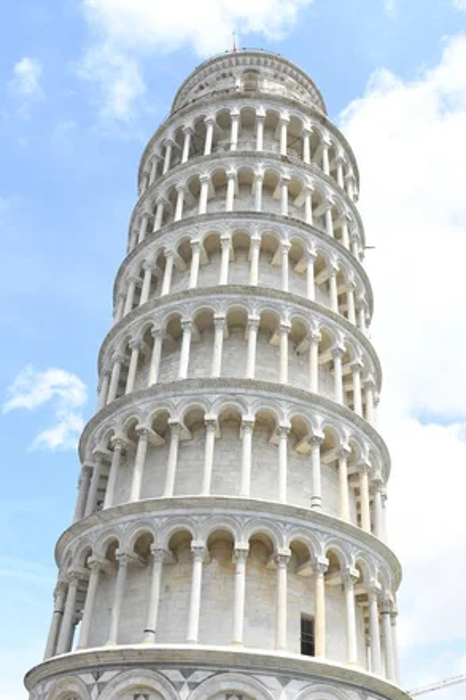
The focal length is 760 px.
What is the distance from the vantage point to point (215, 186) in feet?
99.7

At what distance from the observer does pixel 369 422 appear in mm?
26147

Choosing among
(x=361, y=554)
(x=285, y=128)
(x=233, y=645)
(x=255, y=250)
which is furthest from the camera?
(x=285, y=128)

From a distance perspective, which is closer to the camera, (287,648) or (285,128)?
(287,648)

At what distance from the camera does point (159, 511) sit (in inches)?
811

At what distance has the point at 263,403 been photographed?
901 inches

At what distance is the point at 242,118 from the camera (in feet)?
106

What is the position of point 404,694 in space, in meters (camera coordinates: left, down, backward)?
(-4.75, 9.51, -20.75)

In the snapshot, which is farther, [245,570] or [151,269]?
[151,269]

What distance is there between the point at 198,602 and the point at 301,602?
3323 mm

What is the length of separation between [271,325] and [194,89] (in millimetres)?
16030

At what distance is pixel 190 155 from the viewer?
3256cm

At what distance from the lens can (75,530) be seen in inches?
881

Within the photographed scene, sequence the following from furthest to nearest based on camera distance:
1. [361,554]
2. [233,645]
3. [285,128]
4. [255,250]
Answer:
[285,128], [255,250], [361,554], [233,645]

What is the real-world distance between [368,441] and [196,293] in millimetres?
7494

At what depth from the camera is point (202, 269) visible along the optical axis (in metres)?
27.9

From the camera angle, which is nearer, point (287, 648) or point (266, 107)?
point (287, 648)

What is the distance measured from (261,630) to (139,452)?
6282 mm

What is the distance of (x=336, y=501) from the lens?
2377 cm

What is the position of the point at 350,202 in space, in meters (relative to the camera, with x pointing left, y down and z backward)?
(-4.87, -6.08, -31.84)

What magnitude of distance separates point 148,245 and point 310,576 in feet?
45.7

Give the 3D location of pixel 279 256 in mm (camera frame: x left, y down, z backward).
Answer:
(-1649, -3324, -27404)

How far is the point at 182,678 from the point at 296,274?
15219mm
